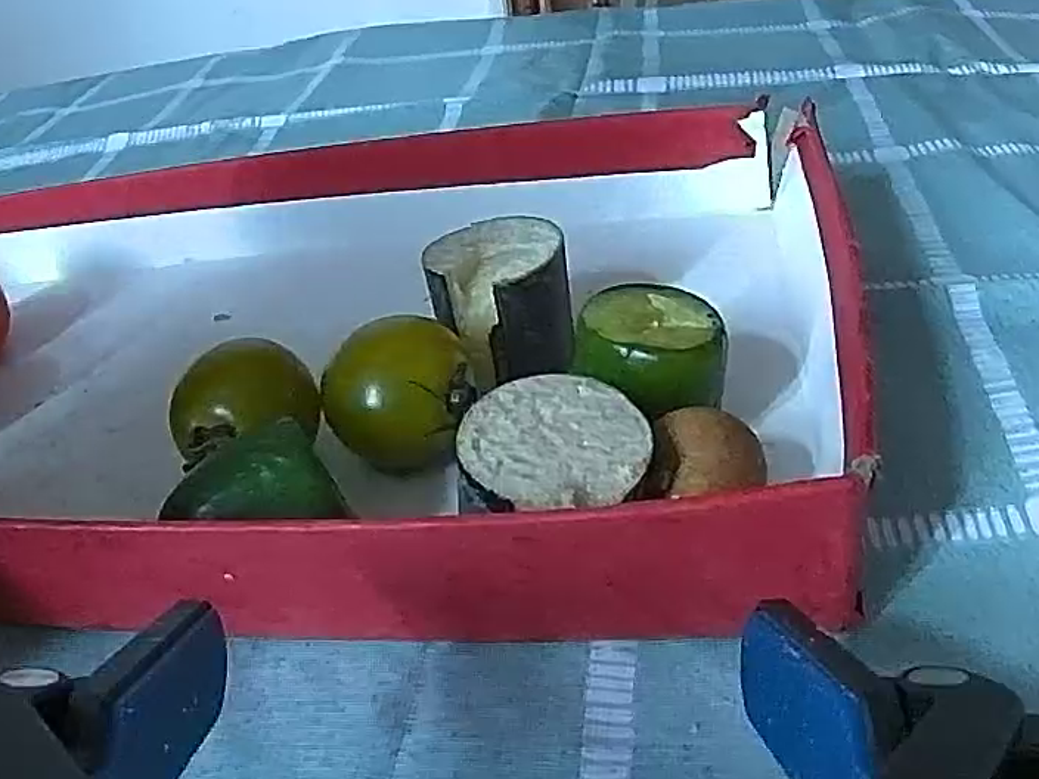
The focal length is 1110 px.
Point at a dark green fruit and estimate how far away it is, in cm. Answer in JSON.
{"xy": [238, 388], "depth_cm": 24.1}
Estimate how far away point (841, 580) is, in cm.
18.1
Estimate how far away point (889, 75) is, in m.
0.458
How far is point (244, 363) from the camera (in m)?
0.245
